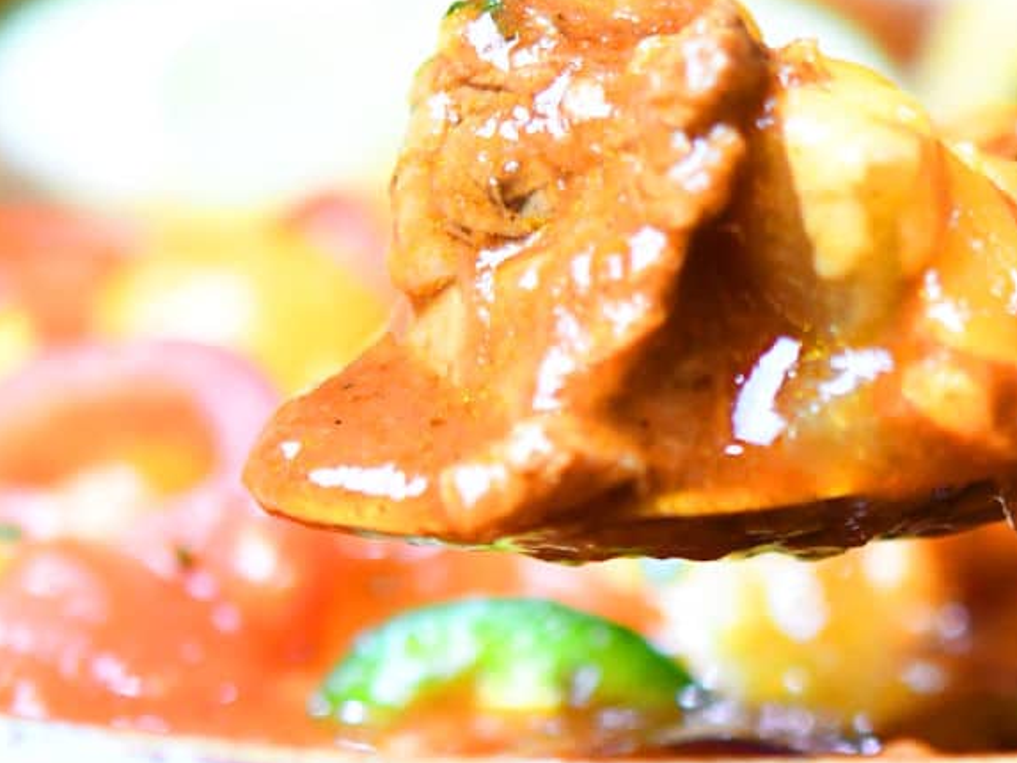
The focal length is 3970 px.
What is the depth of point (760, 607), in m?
0.234
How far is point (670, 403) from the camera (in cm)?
19.2
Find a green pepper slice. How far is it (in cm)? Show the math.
Position in the image: (501, 666)
Edges: (331, 666), (680, 666)
Span in pixels = 680 - 331 = 349 px
Actual span ≈ 1.9 cm
Depth = focal length · actual span / span in pixels = 3970 · 1.9 / 349 = 21.6 cm
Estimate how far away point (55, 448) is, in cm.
25.8
